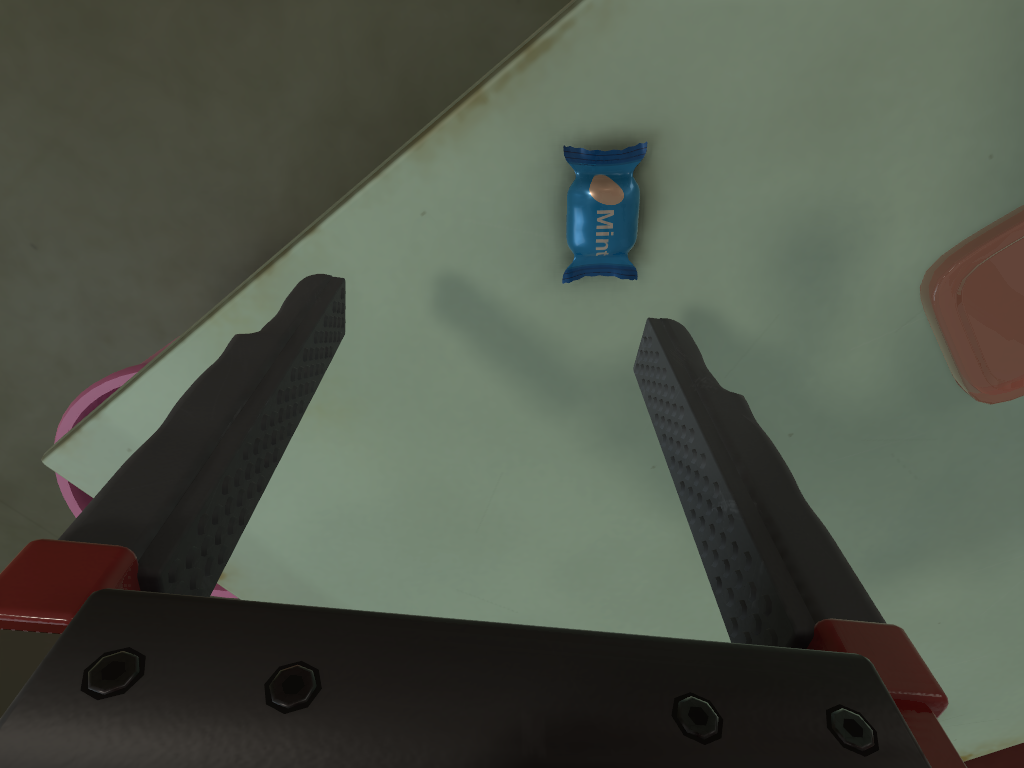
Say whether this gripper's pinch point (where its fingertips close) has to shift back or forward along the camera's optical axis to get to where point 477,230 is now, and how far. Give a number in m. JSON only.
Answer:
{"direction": "forward", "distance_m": 0.047}

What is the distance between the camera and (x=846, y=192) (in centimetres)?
20.8

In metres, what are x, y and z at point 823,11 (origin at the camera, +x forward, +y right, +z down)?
(0.181, 0.093, -0.111)

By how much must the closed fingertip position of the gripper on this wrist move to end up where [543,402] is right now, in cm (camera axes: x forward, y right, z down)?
(8.3, 1.8, 2.4)

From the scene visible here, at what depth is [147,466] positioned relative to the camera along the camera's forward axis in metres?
0.089

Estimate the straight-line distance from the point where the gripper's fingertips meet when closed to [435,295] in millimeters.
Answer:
66

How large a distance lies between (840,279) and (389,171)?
0.166 metres

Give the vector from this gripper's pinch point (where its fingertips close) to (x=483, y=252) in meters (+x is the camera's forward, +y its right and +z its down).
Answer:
(0.051, -0.006, -0.031)

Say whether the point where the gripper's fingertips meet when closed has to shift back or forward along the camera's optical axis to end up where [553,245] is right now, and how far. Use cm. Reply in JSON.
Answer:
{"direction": "forward", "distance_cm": 4.9}

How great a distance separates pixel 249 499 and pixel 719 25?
0.184 meters

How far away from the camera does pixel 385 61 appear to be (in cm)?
49.2

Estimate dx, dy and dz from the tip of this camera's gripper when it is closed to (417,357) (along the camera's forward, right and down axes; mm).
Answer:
(72, -33, 6)

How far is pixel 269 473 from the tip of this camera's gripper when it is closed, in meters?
0.075

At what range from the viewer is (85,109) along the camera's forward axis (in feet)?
1.669

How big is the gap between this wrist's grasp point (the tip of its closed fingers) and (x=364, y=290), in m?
0.079

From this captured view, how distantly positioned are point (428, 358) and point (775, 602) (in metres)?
0.174

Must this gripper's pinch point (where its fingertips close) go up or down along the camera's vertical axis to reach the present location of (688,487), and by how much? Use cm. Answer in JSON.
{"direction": "down", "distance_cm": 3.7}

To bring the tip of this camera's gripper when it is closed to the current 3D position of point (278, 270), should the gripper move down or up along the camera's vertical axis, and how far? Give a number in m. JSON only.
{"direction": "up", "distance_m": 0.025}

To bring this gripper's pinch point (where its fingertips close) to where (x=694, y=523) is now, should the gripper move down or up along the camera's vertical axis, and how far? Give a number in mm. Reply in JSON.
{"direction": "down", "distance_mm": 43}

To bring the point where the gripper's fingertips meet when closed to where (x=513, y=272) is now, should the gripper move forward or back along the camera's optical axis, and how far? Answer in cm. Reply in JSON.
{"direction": "forward", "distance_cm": 5.5}
